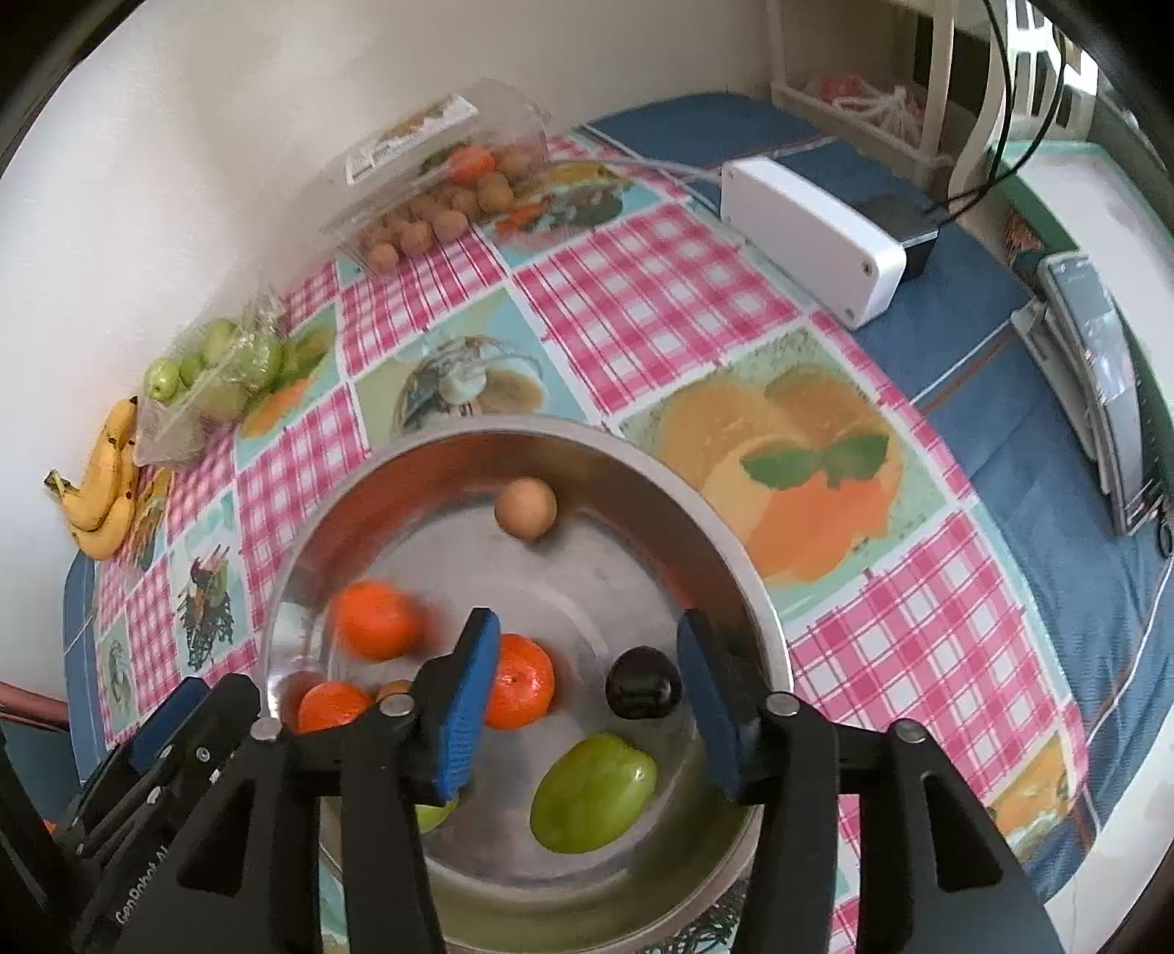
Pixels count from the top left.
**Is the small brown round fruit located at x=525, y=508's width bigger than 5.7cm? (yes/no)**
No

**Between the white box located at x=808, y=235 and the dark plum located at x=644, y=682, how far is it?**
Roughly 22.7cm

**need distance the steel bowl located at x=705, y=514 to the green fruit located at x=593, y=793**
Roughly 10.4cm

